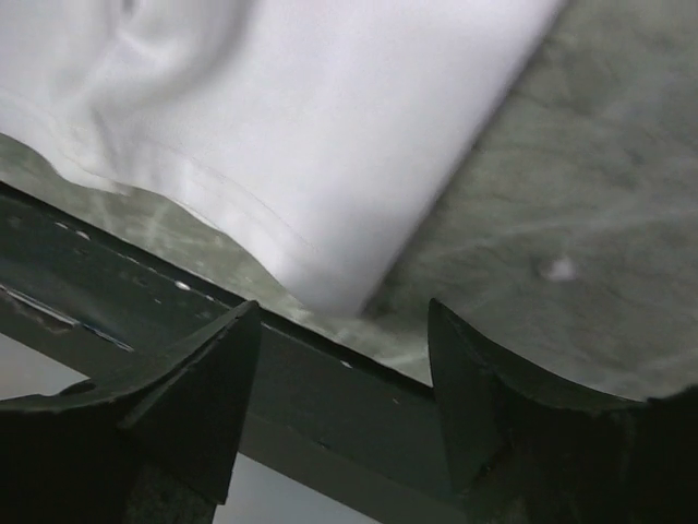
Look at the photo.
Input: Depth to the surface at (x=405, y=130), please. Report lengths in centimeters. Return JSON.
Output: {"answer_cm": 11.1}
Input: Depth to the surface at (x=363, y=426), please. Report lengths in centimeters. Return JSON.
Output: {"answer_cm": 19.8}
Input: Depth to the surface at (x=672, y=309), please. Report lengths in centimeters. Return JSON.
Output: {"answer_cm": 12.0}
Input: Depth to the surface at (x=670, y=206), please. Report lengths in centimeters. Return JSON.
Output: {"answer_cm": 10.6}
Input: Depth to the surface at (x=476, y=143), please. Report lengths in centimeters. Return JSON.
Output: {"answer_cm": 11.3}
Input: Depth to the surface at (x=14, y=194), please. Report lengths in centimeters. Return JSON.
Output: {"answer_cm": 19.2}
